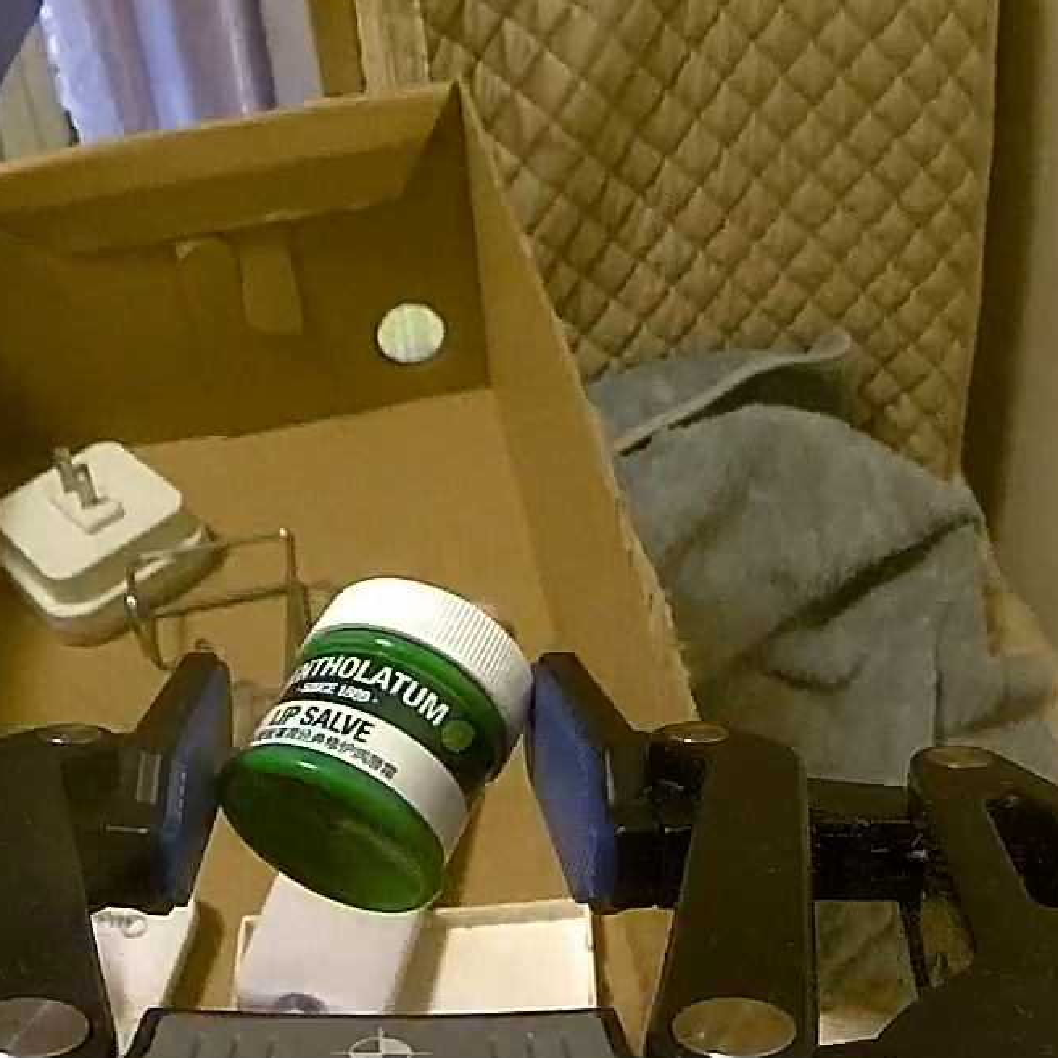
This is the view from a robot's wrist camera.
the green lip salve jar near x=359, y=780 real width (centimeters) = 2.4
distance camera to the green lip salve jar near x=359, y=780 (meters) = 0.119
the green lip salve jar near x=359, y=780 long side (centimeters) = 3.7
